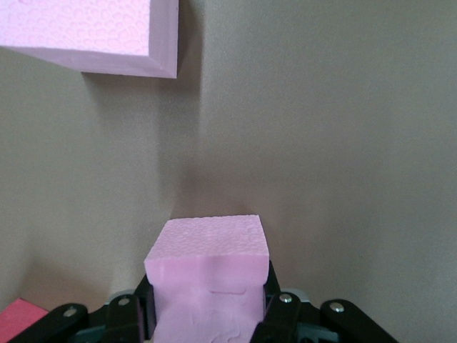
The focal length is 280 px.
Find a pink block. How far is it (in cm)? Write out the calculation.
Location: (207, 264)
Opposite edges: (148, 279), (265, 279)
Apparent size = 265 − 148 = 117 px
Actual size ≈ 5.1 cm
Depth = focal length × actual size / apparent size = 280 × 5.1 / 117 = 12.2 cm
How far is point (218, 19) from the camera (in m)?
0.156
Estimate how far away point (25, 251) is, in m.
0.187
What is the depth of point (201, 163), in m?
0.174
